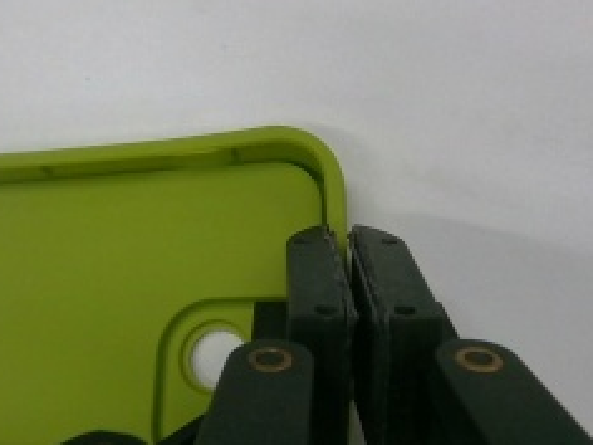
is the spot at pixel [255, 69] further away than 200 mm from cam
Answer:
no
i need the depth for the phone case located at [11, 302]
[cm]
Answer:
approximately 11.4 cm
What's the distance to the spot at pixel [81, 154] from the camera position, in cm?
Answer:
approximately 12.2 cm
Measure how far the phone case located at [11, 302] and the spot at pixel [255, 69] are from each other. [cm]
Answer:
approximately 8.2 cm
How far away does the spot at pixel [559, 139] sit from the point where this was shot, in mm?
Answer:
approximately 125 mm
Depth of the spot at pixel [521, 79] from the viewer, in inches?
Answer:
approximately 5.2 in
